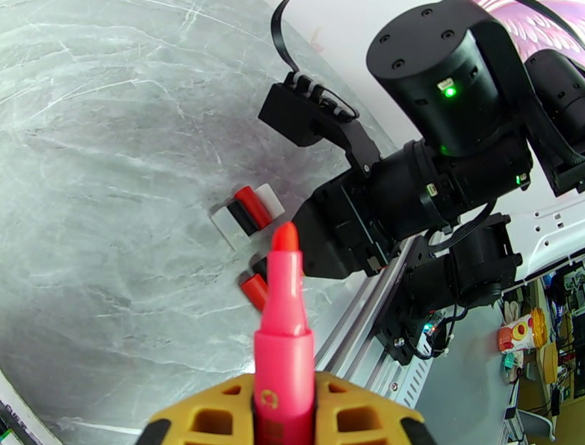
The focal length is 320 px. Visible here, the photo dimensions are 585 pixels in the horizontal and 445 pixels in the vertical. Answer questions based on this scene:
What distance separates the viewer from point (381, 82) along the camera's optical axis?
123mm

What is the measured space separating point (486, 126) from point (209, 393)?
0.503ft

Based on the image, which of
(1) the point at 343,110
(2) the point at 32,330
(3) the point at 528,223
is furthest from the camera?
(3) the point at 528,223

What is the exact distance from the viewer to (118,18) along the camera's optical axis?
0.892ft

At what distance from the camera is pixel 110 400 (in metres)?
0.146

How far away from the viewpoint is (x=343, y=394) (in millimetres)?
74

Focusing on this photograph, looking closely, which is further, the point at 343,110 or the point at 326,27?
the point at 326,27

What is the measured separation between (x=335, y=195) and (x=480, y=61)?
0.364 feet

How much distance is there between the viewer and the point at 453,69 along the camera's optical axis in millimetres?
99

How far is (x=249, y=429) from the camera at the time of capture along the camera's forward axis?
5.9cm

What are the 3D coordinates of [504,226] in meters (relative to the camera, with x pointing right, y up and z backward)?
(0.221, -0.002, -0.268)

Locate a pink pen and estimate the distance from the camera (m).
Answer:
(284, 346), 0.065 m

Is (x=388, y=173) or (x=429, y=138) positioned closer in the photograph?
(x=429, y=138)

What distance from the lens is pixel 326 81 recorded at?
19.12 inches

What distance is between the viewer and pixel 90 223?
18.6 cm

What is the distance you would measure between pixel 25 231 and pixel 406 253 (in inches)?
16.94

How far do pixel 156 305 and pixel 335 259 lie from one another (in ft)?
0.421

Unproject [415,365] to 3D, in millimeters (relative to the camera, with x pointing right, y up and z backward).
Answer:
(149, -170, -326)
